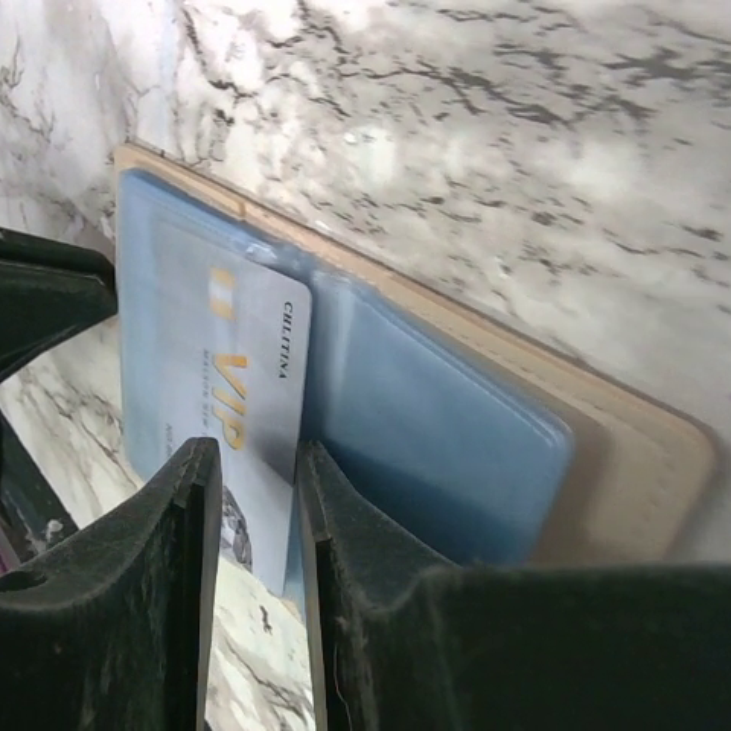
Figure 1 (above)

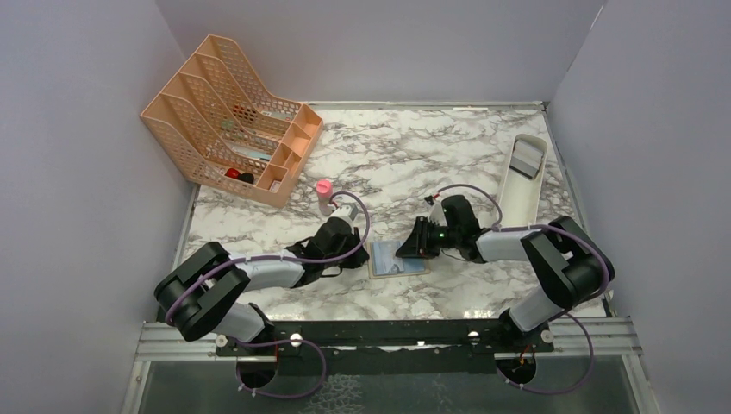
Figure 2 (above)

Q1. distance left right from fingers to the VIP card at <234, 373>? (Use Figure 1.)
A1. 0.2 inches left

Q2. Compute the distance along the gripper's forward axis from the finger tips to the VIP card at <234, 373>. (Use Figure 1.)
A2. ~0.7 inches

